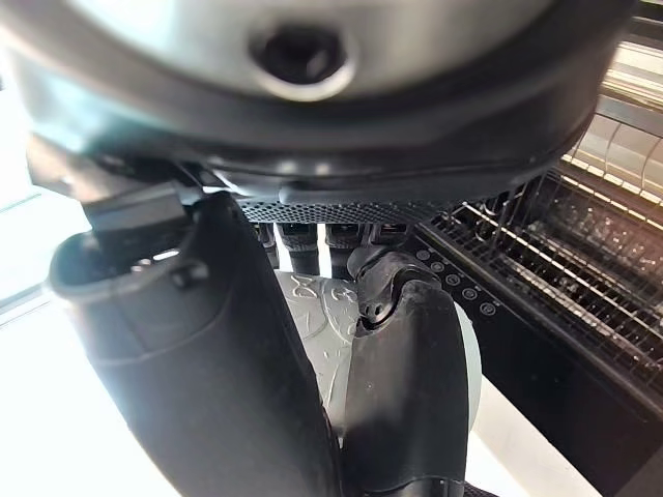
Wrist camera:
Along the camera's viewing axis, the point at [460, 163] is 5.5 cm out.
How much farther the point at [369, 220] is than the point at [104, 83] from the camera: 5.2 cm.
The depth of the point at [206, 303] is 5.0 cm.
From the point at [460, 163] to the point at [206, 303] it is 5.0 cm.
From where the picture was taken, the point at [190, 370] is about 5.1 cm away.
